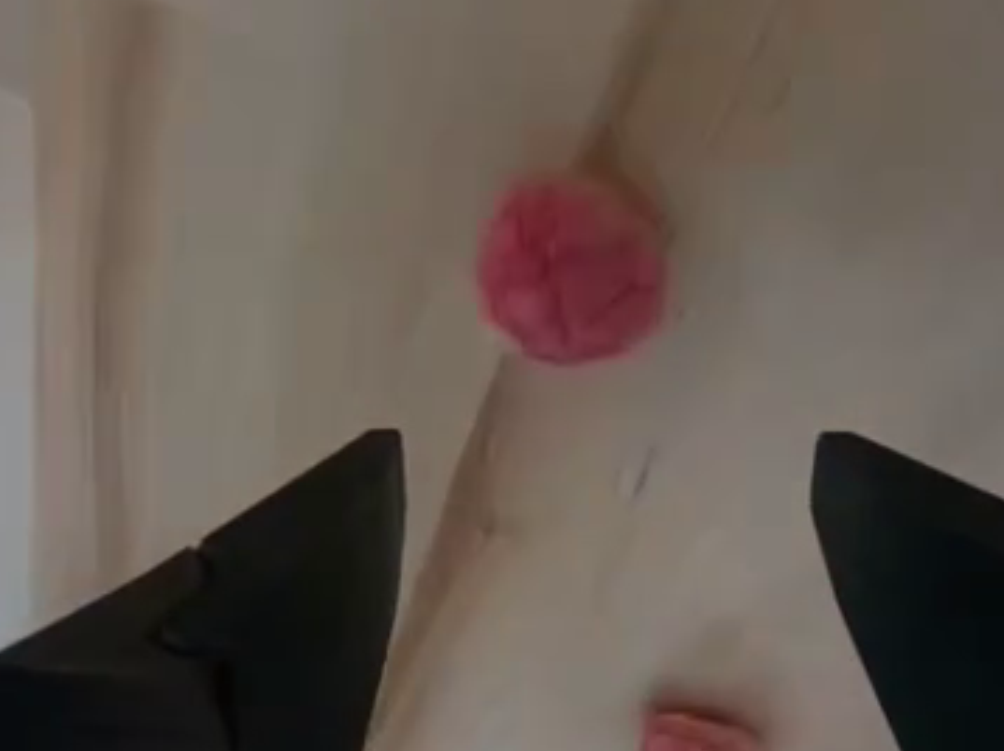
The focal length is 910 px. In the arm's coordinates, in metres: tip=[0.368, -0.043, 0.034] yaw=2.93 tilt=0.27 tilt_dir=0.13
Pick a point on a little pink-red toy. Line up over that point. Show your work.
Little pink-red toy: at (573, 247)
Going straight down, the gripper lands at: (661, 325)
Offset right in the picture: about -0.011 m
Offset up in the picture: about 0.019 m
Picture right, in the arm's axes = (cos(yaw), sin(yaw)) = (cos(2.93), sin(2.93)) = (-0.978, 0.210)
Picture up, in the arm's axes = (-sin(yaw), cos(yaw)) = (-0.210, -0.978)
Move = offset right * picture right + offset up * picture up = -0.011 * (-0.978, 0.210) + 0.019 * (-0.210, -0.978) = (0.007, -0.021) m
Goal = tip + move = (0.368, -0.043) + (0.007, -0.021) = (0.375, -0.064) m
Length of the move = sqrt(0.007^2 + (-0.021)^2) = 0.022 m
Lined up before the move (within 0.02 m)? 0.022 >= 0.02, so no
